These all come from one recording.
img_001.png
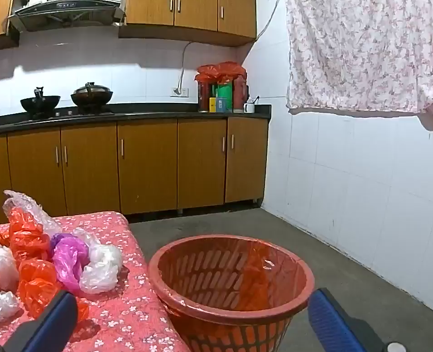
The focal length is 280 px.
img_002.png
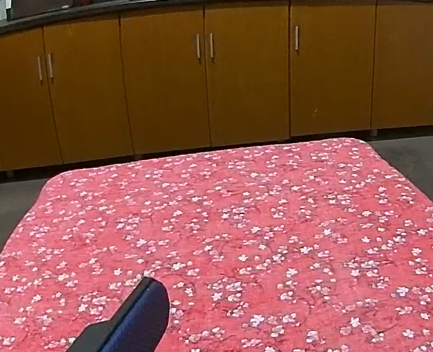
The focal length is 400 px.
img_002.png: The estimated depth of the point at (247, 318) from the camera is 1 foot.
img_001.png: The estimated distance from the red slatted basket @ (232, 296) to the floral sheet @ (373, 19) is 5 feet.
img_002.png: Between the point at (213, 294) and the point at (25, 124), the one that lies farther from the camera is the point at (25, 124).
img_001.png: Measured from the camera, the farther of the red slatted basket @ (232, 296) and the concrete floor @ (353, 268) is the concrete floor.
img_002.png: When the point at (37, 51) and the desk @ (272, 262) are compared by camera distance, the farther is the point at (37, 51).
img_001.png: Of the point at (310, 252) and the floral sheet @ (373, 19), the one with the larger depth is the point at (310, 252).
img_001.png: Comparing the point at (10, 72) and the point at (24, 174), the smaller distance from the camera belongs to the point at (24, 174).
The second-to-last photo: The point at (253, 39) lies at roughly 7 feet from the camera.
